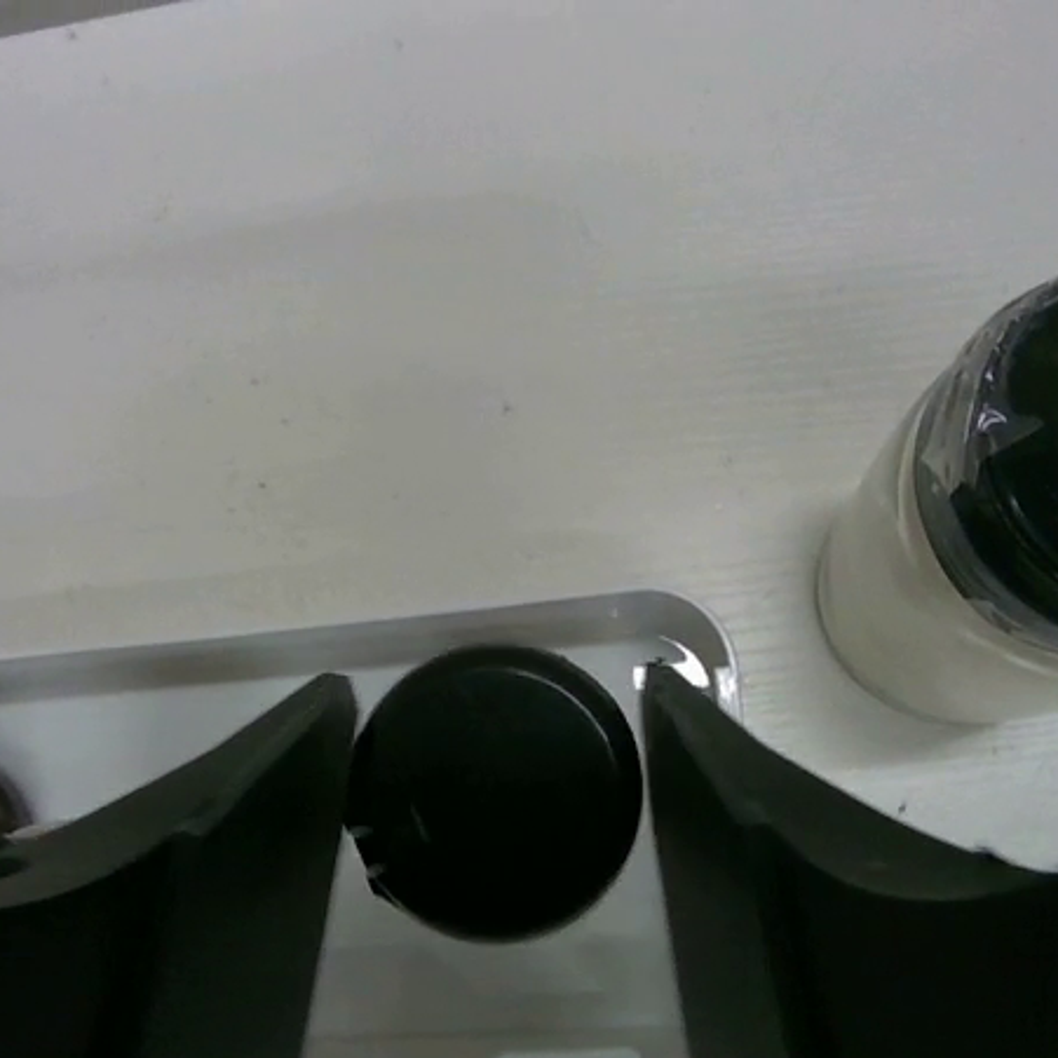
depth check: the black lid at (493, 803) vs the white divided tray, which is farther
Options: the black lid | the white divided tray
the white divided tray
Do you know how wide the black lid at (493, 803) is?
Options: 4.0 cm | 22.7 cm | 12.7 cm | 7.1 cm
4.0 cm
